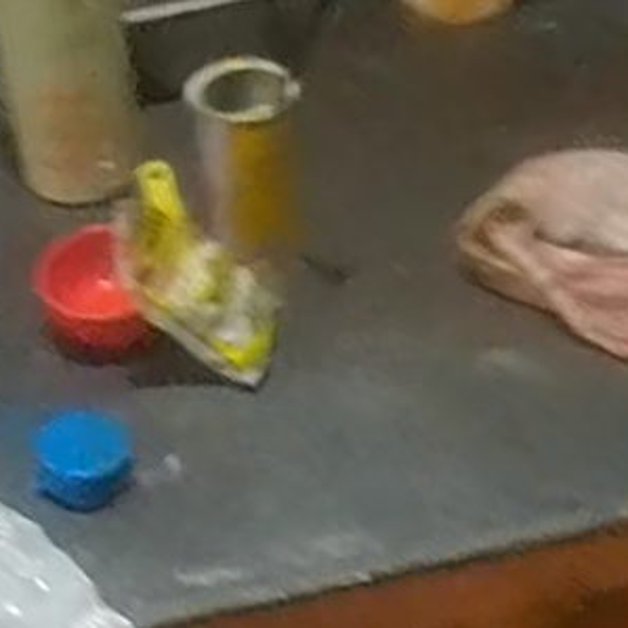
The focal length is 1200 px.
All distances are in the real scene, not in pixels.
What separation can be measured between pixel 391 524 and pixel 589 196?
0.299 m

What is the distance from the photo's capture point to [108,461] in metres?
0.744

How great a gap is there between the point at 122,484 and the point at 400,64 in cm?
56.8

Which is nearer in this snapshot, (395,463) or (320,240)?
(395,463)

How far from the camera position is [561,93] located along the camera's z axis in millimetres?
1235

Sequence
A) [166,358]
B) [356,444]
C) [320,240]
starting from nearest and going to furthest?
[356,444] < [166,358] < [320,240]

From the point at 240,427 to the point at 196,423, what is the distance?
3.1cm

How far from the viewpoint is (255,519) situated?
2.342ft

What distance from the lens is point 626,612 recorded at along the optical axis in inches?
51.15

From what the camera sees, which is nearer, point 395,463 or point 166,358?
point 395,463

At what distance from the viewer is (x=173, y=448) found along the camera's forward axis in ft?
2.491

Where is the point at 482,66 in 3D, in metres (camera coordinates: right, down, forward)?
(0.166, -0.246, 1.187)

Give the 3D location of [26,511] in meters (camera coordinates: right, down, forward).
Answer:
(-0.175, 0.119, 0.724)

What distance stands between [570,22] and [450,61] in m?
0.139

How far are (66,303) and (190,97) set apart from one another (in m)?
0.165

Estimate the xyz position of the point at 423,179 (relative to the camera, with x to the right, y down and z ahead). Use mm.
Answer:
(108, -134, 1190)

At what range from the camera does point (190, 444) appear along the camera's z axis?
0.762 metres

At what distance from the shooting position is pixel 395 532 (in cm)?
75.0

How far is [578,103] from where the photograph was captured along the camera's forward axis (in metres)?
1.239

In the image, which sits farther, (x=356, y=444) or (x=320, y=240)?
(x=320, y=240)

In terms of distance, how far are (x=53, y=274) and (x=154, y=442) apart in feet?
0.482

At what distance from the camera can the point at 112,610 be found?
2.227 feet

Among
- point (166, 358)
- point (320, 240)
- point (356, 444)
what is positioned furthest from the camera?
point (320, 240)
